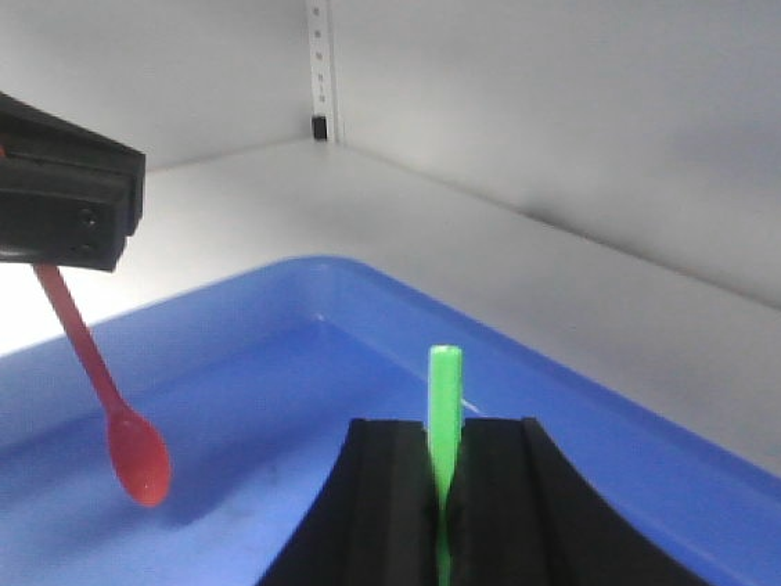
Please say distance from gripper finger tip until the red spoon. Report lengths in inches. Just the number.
6.4
